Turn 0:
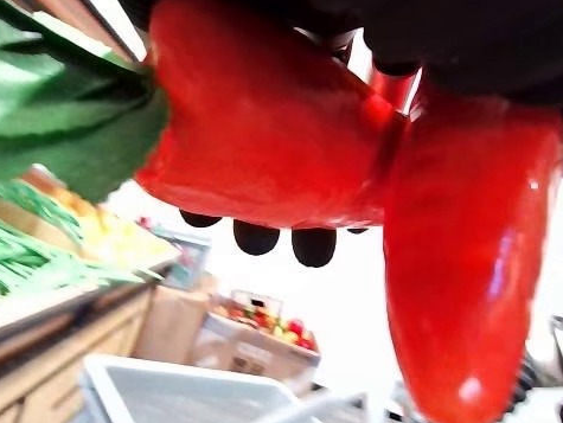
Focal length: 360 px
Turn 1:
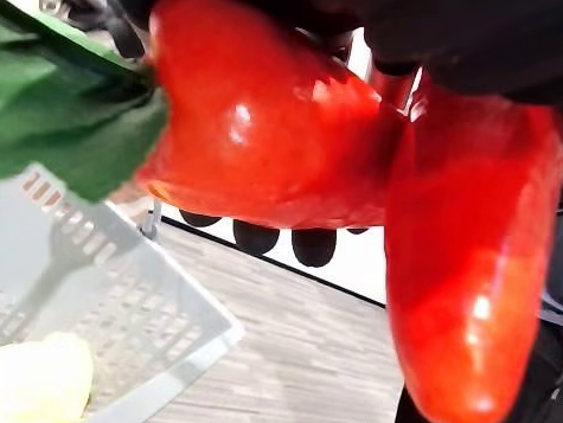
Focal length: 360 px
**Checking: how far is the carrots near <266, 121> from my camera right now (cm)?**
The depth is 7.2 cm.

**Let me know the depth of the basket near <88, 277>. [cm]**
About 28.9 cm.

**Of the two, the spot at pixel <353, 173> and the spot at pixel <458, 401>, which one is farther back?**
I think the spot at pixel <353, 173>.

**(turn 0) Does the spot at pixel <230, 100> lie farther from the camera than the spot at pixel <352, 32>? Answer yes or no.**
No.

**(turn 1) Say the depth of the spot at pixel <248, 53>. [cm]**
The depth is 7.0 cm.

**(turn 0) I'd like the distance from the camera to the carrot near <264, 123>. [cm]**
Around 7.4 cm.

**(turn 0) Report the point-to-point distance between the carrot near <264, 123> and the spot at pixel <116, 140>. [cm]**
2.8 cm or so.

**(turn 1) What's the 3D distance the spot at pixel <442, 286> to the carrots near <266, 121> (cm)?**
My estimate is 4.9 cm.

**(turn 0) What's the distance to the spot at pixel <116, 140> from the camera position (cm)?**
Looks like 6.4 cm.

